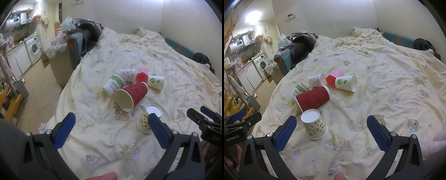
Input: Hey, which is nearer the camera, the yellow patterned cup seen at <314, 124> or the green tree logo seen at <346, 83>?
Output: yellow patterned cup
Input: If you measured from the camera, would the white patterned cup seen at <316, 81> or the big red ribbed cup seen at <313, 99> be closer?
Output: big red ribbed cup
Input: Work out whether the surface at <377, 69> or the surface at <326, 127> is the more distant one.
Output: surface at <377, 69>
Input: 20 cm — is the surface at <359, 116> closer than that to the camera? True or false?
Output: false
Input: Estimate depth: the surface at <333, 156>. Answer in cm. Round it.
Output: 18
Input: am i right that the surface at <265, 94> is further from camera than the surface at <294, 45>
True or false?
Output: true
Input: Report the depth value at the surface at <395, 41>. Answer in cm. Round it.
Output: 83
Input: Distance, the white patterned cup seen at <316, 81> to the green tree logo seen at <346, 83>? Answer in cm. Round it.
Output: 14
